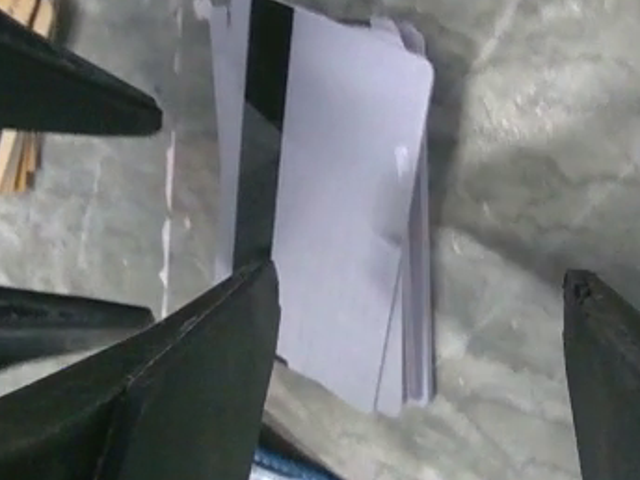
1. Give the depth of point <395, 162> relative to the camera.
6.2 inches
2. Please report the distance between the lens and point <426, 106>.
5.9 inches
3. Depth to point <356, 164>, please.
6.5 inches
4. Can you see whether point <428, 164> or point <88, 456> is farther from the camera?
point <428, 164>
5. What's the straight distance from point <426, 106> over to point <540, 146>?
0.9 inches
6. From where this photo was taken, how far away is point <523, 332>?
6.3 inches
